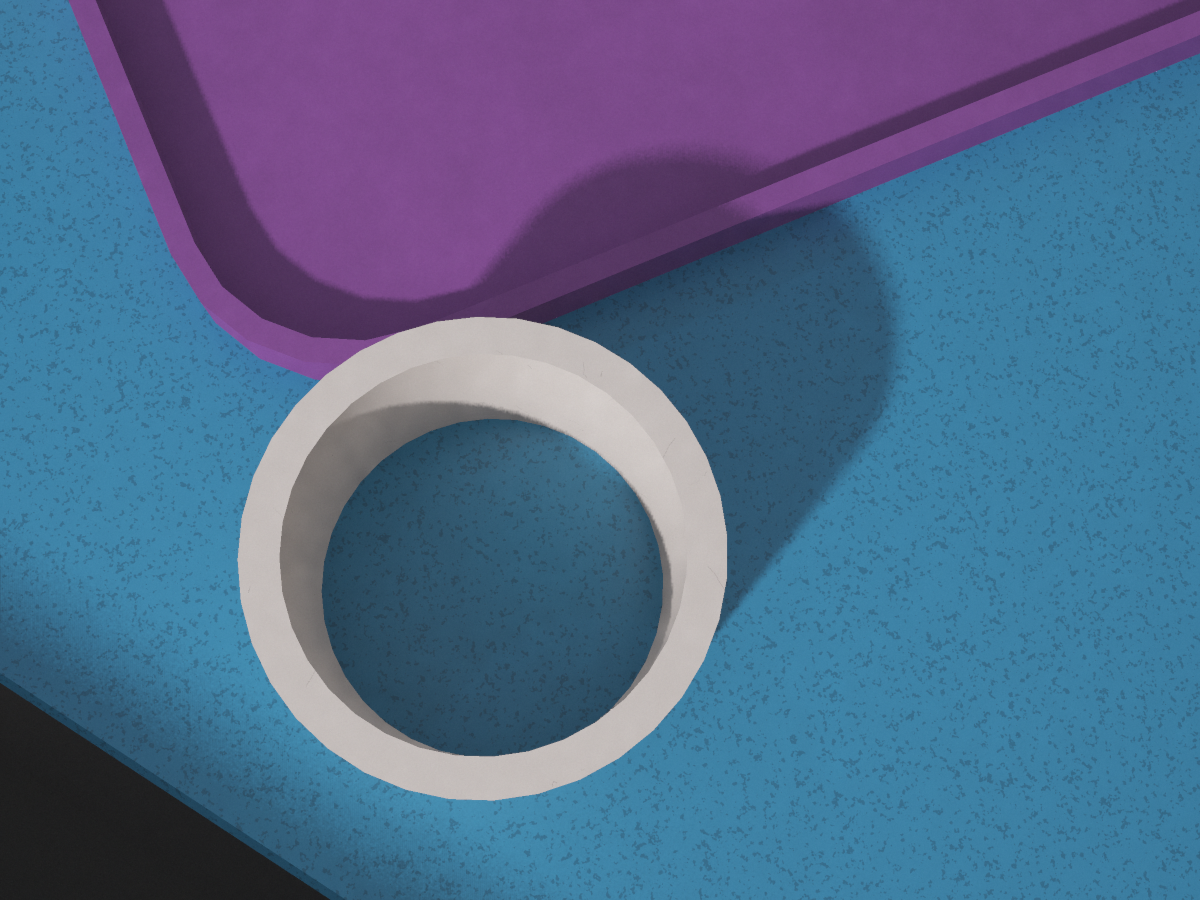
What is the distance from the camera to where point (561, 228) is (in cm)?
30.4

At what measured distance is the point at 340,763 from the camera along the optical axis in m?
0.276

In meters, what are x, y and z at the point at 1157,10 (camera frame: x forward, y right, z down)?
(0.326, 0.142, -0.112)

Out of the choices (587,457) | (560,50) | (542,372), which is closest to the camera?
(542,372)

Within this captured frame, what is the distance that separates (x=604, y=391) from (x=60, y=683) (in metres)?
0.136

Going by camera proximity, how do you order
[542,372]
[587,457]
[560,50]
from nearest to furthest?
[542,372] → [587,457] → [560,50]

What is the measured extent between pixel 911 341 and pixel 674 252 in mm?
61

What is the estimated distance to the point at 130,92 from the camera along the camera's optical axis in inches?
11.65

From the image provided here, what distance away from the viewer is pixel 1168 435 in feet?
0.991

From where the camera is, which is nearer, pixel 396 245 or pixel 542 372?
pixel 542 372

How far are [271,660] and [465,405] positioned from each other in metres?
0.075

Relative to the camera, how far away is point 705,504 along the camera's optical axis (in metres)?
0.244

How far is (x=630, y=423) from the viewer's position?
9.95 inches

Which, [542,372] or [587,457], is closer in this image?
[542,372]

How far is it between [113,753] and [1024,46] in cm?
27.2

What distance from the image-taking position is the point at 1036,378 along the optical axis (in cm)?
30.4

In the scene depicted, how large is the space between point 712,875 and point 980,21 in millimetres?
217

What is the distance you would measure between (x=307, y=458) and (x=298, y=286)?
2.71 inches

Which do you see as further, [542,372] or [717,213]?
[717,213]

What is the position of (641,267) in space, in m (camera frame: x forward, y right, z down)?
(0.295, 0.010, -0.042)

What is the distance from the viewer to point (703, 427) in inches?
11.70

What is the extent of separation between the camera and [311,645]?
250 millimetres

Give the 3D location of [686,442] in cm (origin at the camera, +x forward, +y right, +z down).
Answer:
(24.6, 1.7, -0.1)
